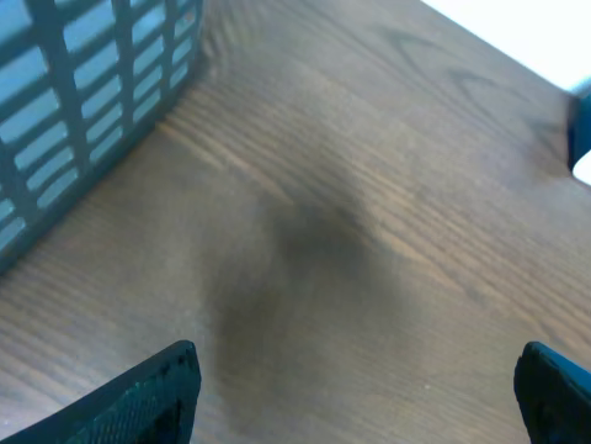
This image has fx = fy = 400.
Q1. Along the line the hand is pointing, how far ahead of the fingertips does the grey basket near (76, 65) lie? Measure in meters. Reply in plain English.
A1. 0.102 m along the approach axis.

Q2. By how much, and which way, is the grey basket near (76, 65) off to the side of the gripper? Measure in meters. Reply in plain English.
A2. Just about 0.113 m to the left.

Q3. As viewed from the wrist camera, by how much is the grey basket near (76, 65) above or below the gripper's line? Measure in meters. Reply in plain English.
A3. Target offset 0.058 m up.

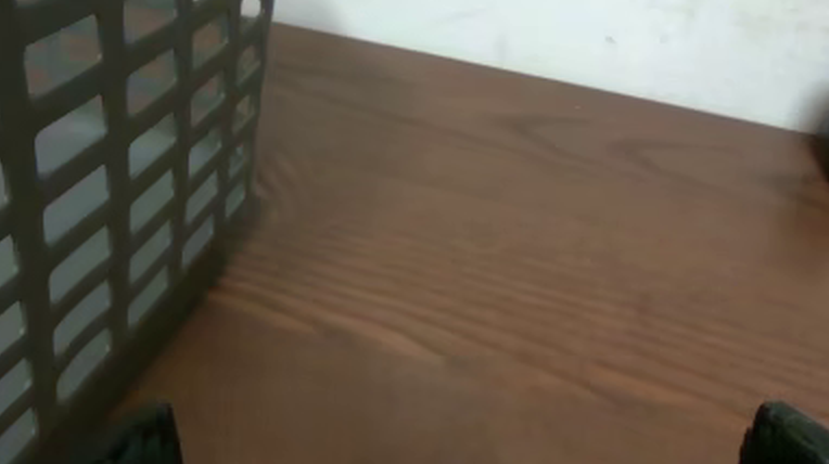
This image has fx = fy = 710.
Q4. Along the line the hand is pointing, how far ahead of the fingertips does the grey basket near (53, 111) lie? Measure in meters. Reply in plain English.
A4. 0.090 m along the approach axis.

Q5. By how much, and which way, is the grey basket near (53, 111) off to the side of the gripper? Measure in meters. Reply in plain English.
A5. Just about 0.097 m to the left.

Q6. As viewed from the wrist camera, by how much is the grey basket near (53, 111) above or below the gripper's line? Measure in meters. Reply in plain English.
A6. Target offset 0.015 m up.

